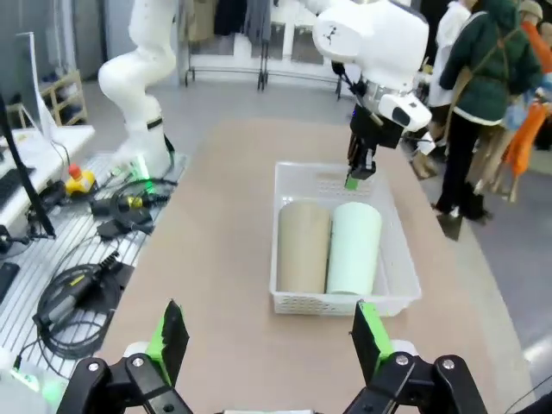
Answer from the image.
- the point at (338, 30) camera range (millimeters): 386
- distance camera to the point at (141, 122) (millimeters): 780
- depth to the point at (116, 226) (millimeters): 740
- the point at (454, 85)-the point at (217, 327) closer to camera: point at (217, 327)
- deeper of the point at (532, 80) and the point at (187, 105): point at (187, 105)
- distance the point at (217, 327) to the point at (141, 122) (millimeters): 625
